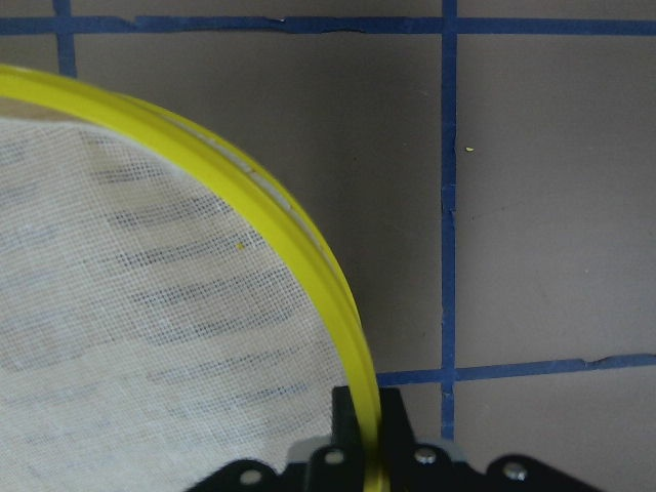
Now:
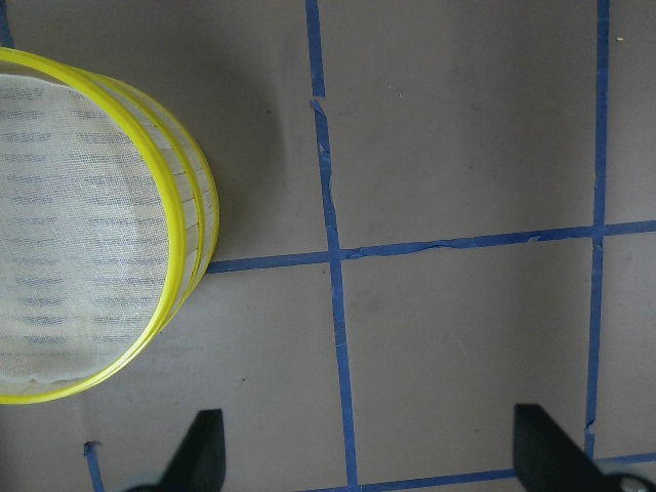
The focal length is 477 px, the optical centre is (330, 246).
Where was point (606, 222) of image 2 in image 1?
[456, 366]
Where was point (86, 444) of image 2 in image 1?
out of view
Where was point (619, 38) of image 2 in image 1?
[468, 148]
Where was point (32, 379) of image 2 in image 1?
out of view
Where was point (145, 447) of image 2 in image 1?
out of view
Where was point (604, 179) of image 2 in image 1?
[452, 315]
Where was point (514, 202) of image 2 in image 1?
hidden
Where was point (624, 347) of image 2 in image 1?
out of view
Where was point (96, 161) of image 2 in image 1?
out of view
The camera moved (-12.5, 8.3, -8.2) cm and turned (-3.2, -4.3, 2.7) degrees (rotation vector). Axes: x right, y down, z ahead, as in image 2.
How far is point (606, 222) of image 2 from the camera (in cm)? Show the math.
Same point in image 1: (456, 366)
Lens distortion: small
Corrected for the turn = (456, 366) rotated by (3.2, 4.3, -2.7) degrees = (498, 334)
Disparity in y = 334 - 222 = 112 px
Pixels from centre = 334 - 246 = 88 px
Depth = (focal length * move down - pixels from centre * move ahead) / disparity = (477 * 8.3 - 88 * (-8.2)) / 112 = (3959.1 - (-721.6)) / 112 = 4680.7 / 112 = 41.8 cm
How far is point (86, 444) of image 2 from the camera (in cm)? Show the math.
Same point in image 1: out of view, so can't triangulate
Depth ~ 44.9 cm
